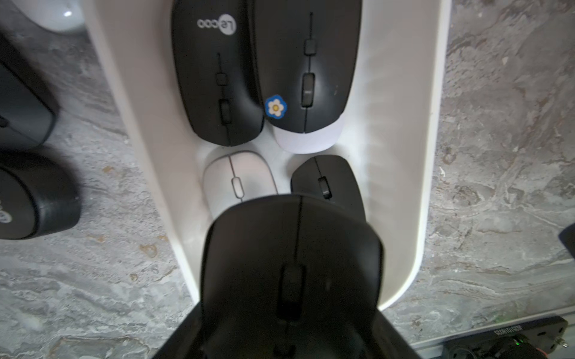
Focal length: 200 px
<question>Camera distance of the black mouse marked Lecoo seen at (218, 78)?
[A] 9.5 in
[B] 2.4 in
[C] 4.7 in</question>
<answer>[C] 4.7 in</answer>
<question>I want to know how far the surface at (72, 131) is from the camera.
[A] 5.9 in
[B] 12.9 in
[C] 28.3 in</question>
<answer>[A] 5.9 in</answer>
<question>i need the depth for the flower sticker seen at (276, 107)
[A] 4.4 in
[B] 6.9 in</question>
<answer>[A] 4.4 in</answer>
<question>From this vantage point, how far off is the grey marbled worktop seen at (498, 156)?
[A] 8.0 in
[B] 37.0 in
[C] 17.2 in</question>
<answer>[A] 8.0 in</answer>
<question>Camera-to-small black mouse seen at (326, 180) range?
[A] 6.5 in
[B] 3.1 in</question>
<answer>[A] 6.5 in</answer>
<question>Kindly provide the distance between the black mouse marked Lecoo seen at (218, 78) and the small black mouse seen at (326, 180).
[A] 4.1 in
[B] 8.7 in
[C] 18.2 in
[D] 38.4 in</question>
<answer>[A] 4.1 in</answer>
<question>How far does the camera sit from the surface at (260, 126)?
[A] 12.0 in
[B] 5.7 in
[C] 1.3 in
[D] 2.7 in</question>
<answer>[B] 5.7 in</answer>
